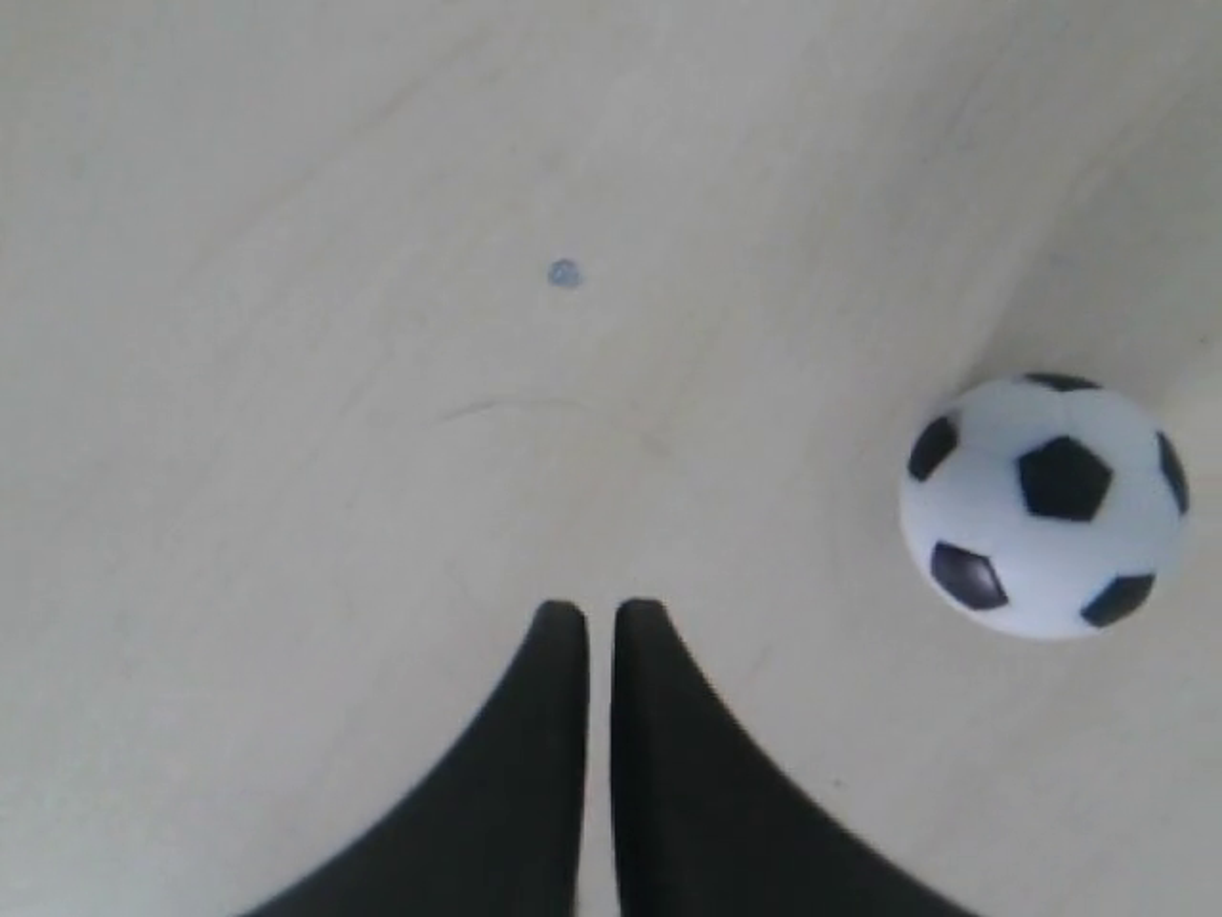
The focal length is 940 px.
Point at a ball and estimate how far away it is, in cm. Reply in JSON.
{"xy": [1045, 488], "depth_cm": 11.5}
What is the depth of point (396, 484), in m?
0.149
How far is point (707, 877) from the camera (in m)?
0.063
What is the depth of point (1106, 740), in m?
0.164
